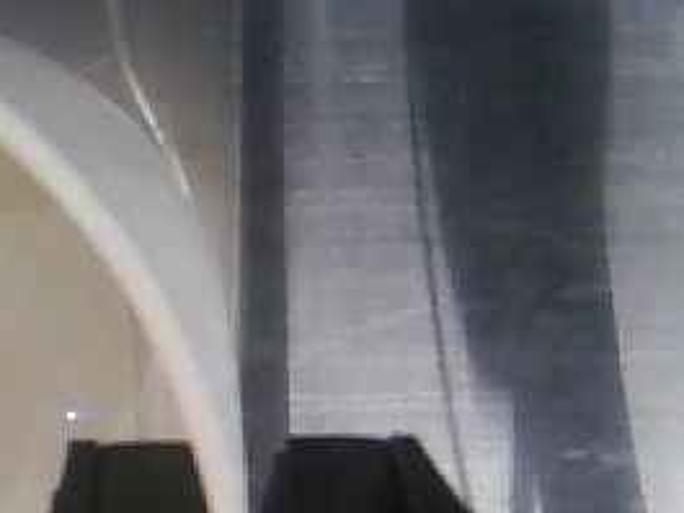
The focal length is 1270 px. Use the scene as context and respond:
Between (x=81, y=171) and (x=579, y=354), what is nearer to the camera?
(x=81, y=171)

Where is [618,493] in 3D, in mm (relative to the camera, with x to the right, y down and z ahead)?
(44, 38, 215)

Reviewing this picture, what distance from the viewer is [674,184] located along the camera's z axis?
207 mm

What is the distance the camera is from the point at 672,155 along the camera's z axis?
0.676 ft

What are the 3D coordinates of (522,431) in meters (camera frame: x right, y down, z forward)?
(0.029, 0.028, 0.211)

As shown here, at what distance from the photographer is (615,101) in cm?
20.4

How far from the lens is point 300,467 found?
0.339ft

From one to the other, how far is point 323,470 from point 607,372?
116 millimetres

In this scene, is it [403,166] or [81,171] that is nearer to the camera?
[81,171]

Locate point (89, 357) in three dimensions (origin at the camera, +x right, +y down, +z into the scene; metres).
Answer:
(-0.038, 0.015, 0.191)

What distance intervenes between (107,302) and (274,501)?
97 mm

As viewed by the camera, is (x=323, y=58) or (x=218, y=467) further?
(x=323, y=58)

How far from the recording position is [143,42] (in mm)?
196

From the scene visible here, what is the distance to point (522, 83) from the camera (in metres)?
0.202

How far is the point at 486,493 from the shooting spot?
21.2cm

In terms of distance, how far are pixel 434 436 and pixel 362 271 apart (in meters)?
0.029

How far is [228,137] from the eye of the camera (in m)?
0.200

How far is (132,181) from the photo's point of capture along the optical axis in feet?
0.328

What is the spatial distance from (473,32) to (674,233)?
0.149 feet

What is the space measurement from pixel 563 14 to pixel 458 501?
118 mm

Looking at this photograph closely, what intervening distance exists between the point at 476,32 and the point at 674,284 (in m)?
0.051
